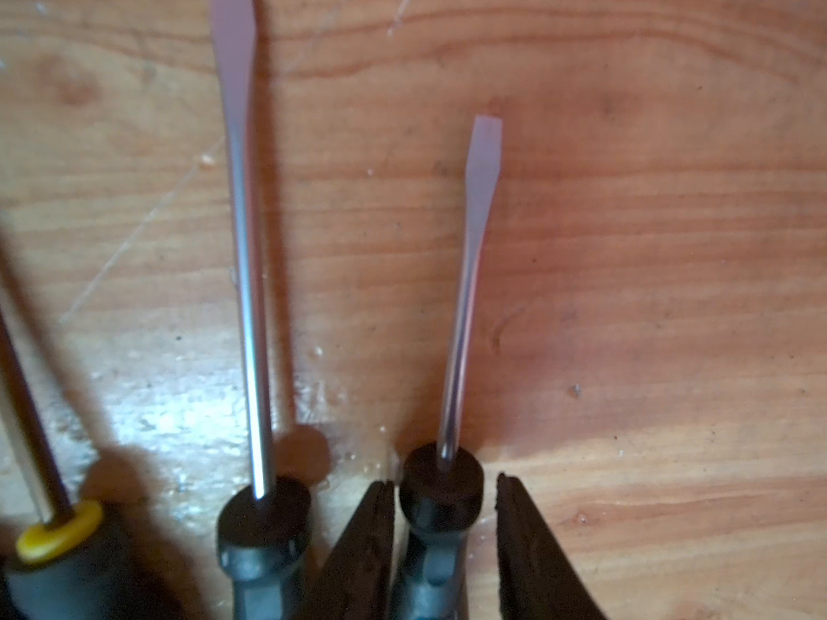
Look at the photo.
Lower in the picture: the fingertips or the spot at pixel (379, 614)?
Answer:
The spot at pixel (379, 614) is lower in the picture.
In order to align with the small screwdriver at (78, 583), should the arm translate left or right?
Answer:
The side of the gripper that the small screwdriver at (78, 583) is on is the left.
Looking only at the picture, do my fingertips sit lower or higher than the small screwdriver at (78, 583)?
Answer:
The fingertips are higher in the picture.
